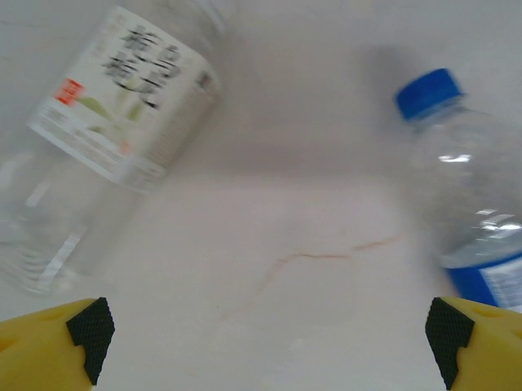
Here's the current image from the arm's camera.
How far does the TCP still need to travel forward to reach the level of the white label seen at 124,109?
Estimated 9.5 centimetres.
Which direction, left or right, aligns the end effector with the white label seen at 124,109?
Confirmed: left.
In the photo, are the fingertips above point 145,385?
Yes.
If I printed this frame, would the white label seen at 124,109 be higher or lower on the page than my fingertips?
The white label seen at 124,109 is higher in the frame.
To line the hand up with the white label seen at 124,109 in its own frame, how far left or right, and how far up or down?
Shift 7.2 centimetres left and 4.1 centimetres up.
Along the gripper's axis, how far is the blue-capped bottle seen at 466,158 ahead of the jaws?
Close to 7.8 centimetres.
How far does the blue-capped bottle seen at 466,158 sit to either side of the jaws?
Maybe 9.7 centimetres right.
